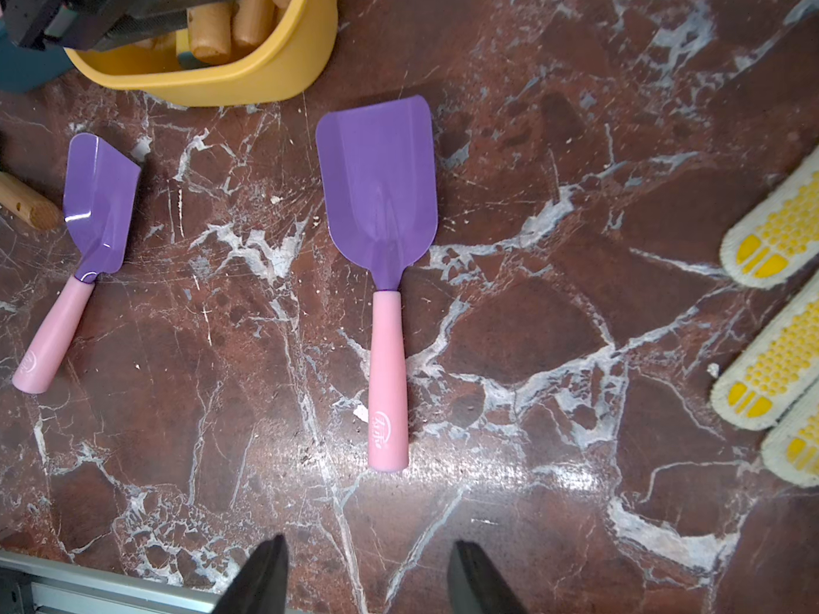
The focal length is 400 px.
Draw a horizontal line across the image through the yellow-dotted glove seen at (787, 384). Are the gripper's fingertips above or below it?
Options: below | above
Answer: below
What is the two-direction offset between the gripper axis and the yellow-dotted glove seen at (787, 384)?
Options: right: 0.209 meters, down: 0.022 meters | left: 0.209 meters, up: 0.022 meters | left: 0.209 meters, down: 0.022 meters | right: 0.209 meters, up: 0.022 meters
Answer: right: 0.209 meters, down: 0.022 meters
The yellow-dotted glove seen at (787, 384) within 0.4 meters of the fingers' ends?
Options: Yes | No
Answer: Yes
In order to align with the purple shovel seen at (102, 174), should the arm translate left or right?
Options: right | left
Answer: left
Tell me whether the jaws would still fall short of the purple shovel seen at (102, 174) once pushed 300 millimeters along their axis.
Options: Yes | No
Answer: No
